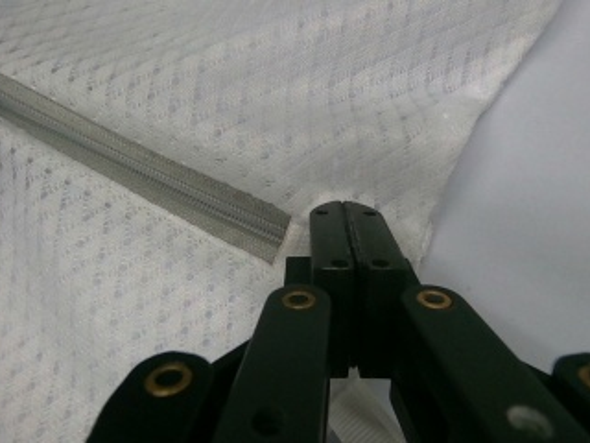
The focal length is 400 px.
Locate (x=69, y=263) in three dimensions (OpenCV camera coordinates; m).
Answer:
(-0.064, 0.012, 0.114)

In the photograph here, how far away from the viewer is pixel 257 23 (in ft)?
0.51

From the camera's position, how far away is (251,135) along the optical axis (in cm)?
12.9

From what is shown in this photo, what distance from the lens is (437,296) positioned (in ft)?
0.23

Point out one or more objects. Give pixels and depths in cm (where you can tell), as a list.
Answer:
- mesh fabric (351,139)
- grey zipper tape (120,170): 13.0 cm

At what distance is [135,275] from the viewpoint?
0.11 metres

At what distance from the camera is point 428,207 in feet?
0.38

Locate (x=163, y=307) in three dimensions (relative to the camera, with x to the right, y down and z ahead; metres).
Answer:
(-0.034, 0.022, 0.105)

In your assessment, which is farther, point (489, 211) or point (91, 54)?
point (91, 54)

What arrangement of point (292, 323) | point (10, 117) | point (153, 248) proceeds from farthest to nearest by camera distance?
1. point (10, 117)
2. point (153, 248)
3. point (292, 323)

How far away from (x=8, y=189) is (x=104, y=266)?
53mm

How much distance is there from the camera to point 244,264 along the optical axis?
10.7cm

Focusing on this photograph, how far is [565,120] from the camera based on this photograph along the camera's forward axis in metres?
0.13

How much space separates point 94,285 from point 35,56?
113 millimetres

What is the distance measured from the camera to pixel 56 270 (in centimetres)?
11.5

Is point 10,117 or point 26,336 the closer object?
point 26,336

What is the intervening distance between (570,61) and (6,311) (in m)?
0.20

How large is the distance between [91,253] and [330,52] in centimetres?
10.5
